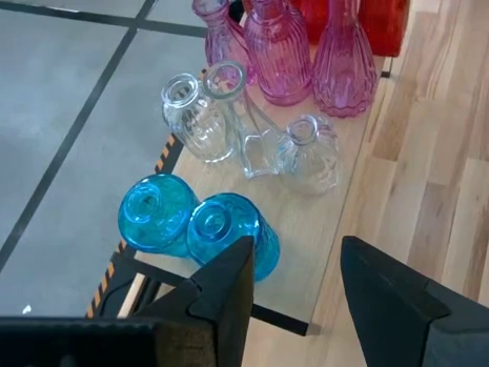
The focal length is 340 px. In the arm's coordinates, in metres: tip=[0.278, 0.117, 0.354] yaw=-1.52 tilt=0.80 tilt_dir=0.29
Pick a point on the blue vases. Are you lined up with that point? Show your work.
Blue vases: at (196, 221)
Going straight down, the gripper lands at: (347, 321)
Error right in the picture ~ -0.094 m
Error up in the picture ~ 0.056 m
Picture right, in the arm's axes = (cos(yaw), sin(yaw)) = (cos(-1.52), sin(-1.52)) = (0.051, -0.999)
Picture up, in the arm's axes = (-sin(yaw), cos(yaw)) = (0.999, 0.051)
Move = error right * picture right + error up * picture up = -0.094 * (0.051, -0.999) + 0.056 * (0.999, 0.051) = (0.051, 0.097) m
Target = tip + move = (0.278, 0.117) + (0.051, 0.097) = (0.329, 0.214) m
Length of the move = sqrt(0.051**2 + 0.097**2) = 0.110 m
Lined up (within 0.02 m)? 0.110 >= 0.02, so no
